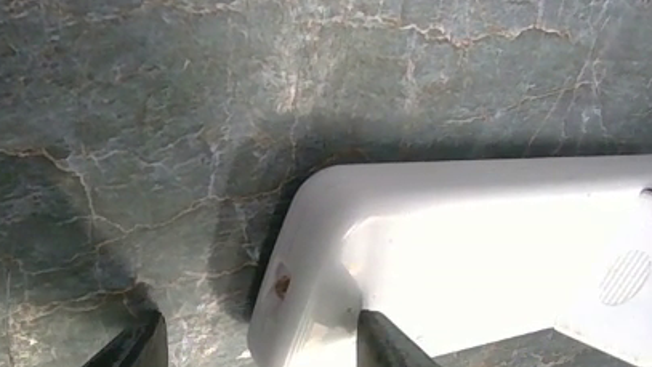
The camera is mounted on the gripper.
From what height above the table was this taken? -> 3.9 inches.
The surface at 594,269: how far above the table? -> 0.7 inches.
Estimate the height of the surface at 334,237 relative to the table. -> 0.6 inches.
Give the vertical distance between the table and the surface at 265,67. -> 0.0 inches.
